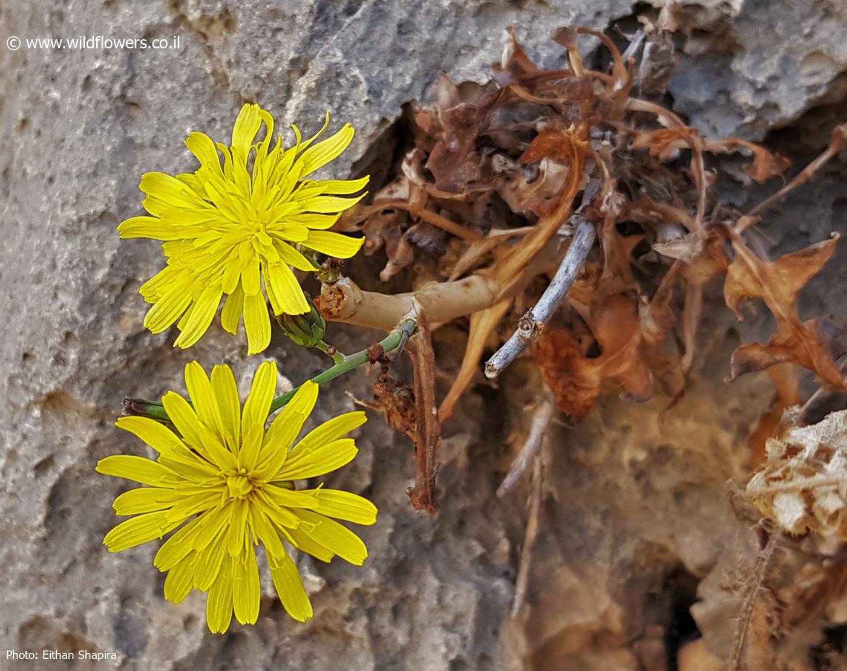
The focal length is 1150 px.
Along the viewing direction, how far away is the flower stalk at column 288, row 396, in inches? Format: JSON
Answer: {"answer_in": 4.6}
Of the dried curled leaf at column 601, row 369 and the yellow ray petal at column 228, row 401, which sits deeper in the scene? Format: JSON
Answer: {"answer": "dried curled leaf"}
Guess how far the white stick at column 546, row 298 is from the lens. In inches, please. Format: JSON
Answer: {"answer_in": 5.2}
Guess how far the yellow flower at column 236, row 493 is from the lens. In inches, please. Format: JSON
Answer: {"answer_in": 4.6}
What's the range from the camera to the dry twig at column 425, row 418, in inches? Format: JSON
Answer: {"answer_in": 4.8}
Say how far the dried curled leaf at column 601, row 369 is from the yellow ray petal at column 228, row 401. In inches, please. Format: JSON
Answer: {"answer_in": 2.0}
